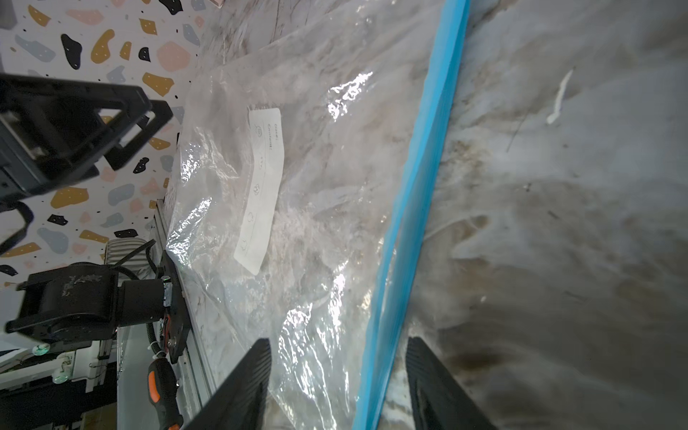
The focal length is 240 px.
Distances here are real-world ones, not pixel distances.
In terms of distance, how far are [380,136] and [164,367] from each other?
0.406 meters

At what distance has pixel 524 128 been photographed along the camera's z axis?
0.314 ft

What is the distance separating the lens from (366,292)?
13.9cm

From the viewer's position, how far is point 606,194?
0.078m

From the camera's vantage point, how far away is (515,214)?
0.311 ft

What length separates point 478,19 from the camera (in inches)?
4.46

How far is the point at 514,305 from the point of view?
0.091 meters

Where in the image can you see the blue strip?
(420, 178)

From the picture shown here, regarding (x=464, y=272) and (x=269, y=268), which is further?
(x=269, y=268)

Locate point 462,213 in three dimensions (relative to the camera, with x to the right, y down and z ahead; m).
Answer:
(0.055, 0.000, 0.108)

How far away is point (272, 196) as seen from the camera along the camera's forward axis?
223 millimetres

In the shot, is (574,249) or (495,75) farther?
(495,75)

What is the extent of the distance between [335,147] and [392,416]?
0.151 m

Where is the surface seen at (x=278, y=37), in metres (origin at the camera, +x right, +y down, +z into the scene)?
(-0.064, -0.173, 0.254)

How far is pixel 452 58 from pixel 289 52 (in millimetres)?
175

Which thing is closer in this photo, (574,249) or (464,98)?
(574,249)

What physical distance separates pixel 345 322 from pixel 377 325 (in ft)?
0.106

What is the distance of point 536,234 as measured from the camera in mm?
89
